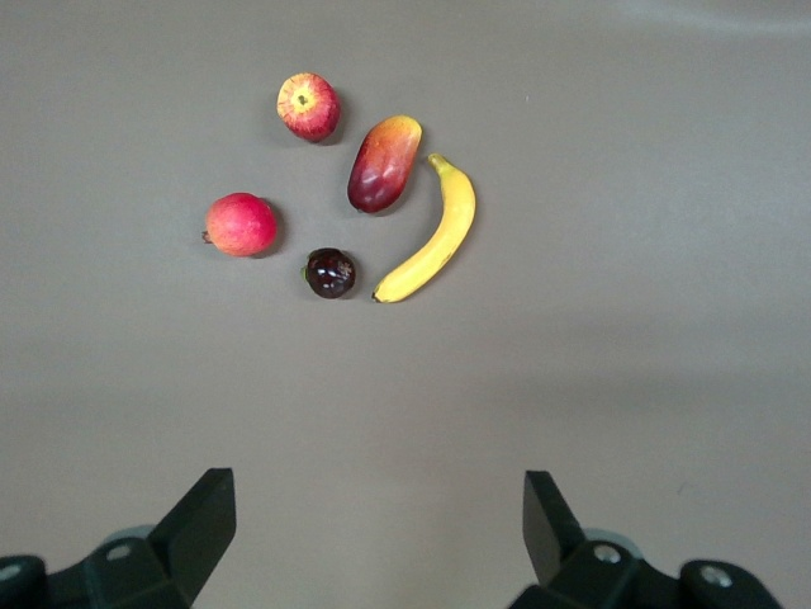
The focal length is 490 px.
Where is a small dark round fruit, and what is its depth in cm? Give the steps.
Pixel: (327, 272)
Edges: (308, 262), (352, 285)
Size in the image = √((352 − 308)² + (285 − 262)²) = 50 px
Real size ≈ 5.8 cm
Depth = focal length × real size / size in the image = 490 × 5.8 / 50 = 56.8 cm
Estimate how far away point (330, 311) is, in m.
0.630
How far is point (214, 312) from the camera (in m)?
0.638
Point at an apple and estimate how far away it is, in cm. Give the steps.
Pixel: (308, 104)
Edges: (285, 82), (333, 130)
Size in the image = √((333 − 285)² + (130 − 82)²) = 68 px
Real size ≈ 7.3 cm
Depth = focal length × real size / size in the image = 490 × 7.3 / 68 = 52.6 cm
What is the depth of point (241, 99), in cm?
61.2
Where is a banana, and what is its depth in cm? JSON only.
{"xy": [423, 265], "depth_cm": 57.9}
